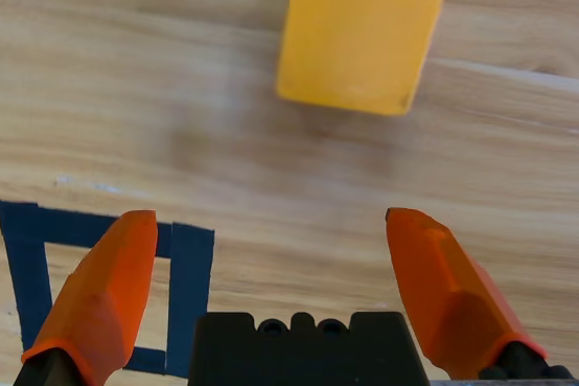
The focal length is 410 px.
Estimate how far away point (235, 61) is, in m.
0.155
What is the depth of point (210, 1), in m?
0.146
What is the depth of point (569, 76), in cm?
15.1
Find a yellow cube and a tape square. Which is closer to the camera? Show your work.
Yellow cube: pixel (361, 33), depth: about 14.7 cm
Tape square: pixel (191, 287), depth: about 20.5 cm
Depths: 14.7 < 20.5
Closer: yellow cube
